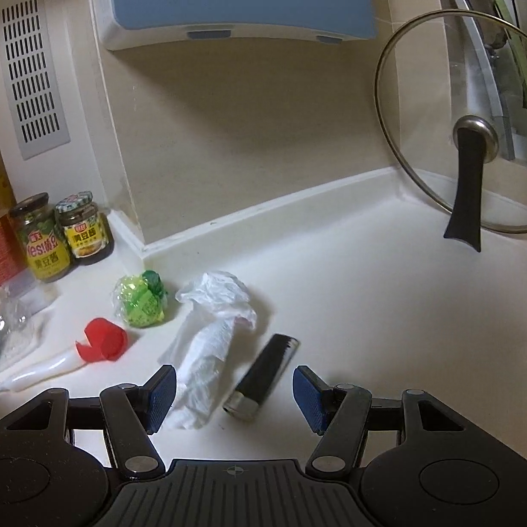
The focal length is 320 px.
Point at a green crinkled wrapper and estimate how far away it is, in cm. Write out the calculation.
Position in the image: (139, 295)
Edge pixels: (134, 275), (147, 326)
Apparent span = sqrt((147 - 134)**2 + (326 - 275)**2) = 53 px
True span ~ 5.2 cm
Distance = focal length * true span / apparent span = 320 * 5.2 / 53 = 31.4 cm
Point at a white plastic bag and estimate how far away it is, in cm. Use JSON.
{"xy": [219, 297], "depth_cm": 25.4}
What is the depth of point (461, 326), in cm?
24.1
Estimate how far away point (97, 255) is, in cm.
45.1
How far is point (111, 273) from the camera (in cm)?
41.8
